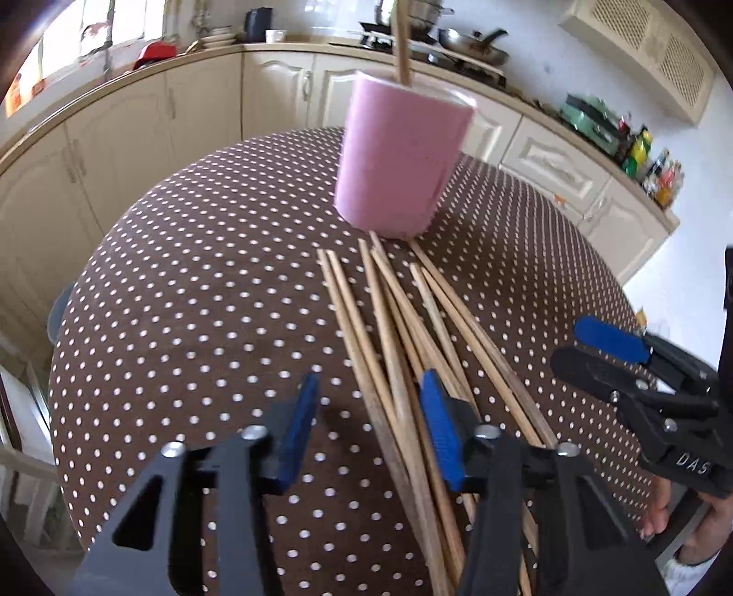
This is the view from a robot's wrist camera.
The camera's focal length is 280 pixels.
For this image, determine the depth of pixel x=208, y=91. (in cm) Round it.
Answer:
Approx. 79 cm
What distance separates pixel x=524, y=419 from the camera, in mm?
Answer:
Approx. 136 mm
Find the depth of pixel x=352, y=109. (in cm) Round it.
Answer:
Approx. 15 cm
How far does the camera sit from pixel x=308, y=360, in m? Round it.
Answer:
Approx. 0.14 m
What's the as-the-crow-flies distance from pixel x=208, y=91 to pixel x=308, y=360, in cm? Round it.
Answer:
Approx. 132 cm
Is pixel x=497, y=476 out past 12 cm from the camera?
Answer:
No
